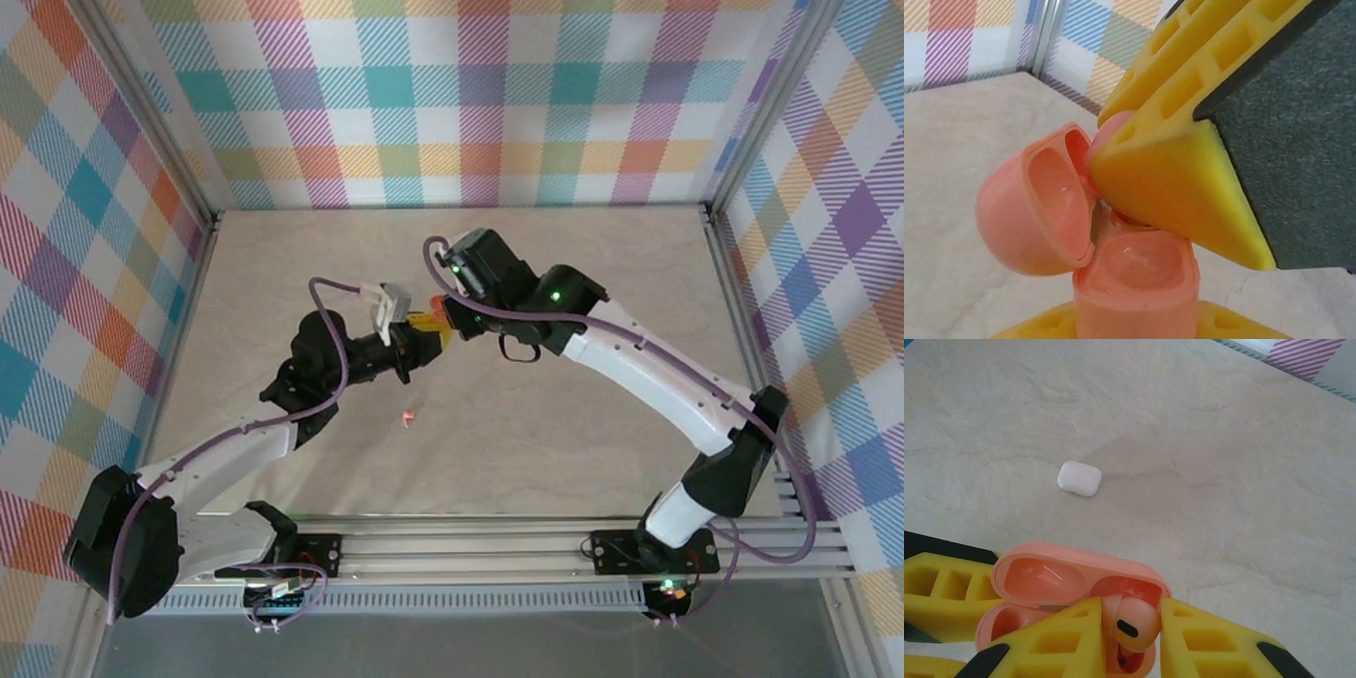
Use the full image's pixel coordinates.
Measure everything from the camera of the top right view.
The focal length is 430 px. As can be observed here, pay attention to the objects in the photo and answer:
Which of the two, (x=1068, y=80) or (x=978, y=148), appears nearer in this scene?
(x=978, y=148)

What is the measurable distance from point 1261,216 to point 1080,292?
31 mm

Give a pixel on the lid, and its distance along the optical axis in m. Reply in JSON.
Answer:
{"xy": [1037, 202], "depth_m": 0.061}

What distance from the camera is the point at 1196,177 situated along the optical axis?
0.228 ft

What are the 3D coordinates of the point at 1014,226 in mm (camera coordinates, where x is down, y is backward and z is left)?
(8, -63, 17)

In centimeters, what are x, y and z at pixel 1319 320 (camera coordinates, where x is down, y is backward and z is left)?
(18.6, -51.6, -23.2)

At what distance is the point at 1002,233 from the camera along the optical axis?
0.06 metres

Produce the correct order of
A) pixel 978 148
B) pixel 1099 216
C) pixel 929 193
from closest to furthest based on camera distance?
pixel 1099 216 → pixel 929 193 → pixel 978 148

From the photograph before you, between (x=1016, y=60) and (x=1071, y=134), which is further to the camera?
(x=1016, y=60)

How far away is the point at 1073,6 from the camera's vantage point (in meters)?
0.81

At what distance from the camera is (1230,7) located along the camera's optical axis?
9.1 cm

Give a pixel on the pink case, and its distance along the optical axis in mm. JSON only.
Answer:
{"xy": [1137, 325], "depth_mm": 61}

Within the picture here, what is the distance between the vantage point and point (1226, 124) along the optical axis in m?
0.06

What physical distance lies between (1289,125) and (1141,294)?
0.03 m

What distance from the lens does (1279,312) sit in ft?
1.65

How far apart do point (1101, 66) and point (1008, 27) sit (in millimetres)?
181

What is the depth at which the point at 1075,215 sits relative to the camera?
0.08m

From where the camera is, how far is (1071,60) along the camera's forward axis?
851 mm

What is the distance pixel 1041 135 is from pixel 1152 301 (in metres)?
0.61
